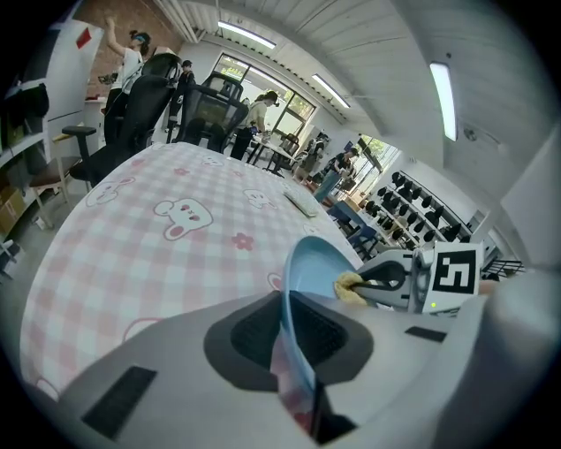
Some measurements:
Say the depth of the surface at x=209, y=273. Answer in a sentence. The camera sees the surface at x=209, y=273 at a depth of 6 in.
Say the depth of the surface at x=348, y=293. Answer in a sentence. The camera sees the surface at x=348, y=293 at a depth of 7 in.
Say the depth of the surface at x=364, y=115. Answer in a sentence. The camera sees the surface at x=364, y=115 at a depth of 99 in.
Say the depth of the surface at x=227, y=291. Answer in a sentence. The camera sees the surface at x=227, y=291 at a depth of 5 in.
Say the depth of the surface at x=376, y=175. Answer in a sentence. The camera sees the surface at x=376, y=175 at a depth of 150 in.
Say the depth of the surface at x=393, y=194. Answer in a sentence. The camera sees the surface at x=393, y=194 at a depth of 84 in.
